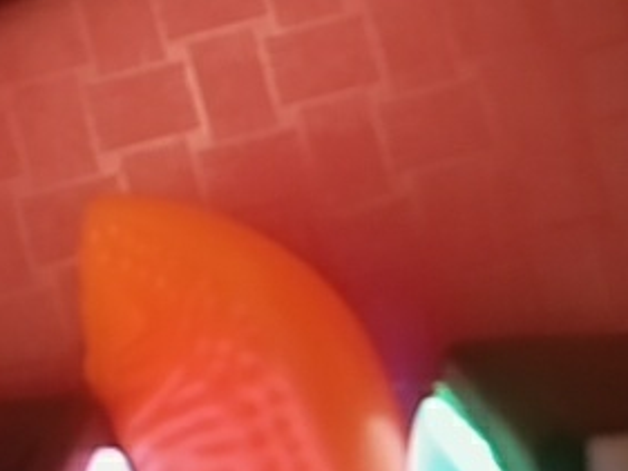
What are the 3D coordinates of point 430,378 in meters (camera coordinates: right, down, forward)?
(0.010, 0.012, 0.064)

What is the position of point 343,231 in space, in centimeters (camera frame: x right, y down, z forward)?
(0.3, 0.0, 6.4)

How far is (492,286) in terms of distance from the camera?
65mm

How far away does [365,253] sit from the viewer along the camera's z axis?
65 millimetres

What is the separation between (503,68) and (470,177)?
0.010 meters

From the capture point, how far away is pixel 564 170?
6.5 centimetres

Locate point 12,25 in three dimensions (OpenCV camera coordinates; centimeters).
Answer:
(-2.6, -1.8, 6.2)

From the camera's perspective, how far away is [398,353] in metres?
0.065

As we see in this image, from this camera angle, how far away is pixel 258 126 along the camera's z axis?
0.208ft

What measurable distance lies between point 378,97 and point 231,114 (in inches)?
0.51

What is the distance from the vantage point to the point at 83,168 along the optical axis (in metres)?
0.063

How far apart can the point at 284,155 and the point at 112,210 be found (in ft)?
0.051

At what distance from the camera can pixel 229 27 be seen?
0.063 meters

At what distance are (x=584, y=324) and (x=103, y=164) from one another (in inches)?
1.75

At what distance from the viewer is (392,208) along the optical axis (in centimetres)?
6.4

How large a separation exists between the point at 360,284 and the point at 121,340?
0.068ft

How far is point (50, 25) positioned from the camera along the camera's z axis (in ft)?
0.203
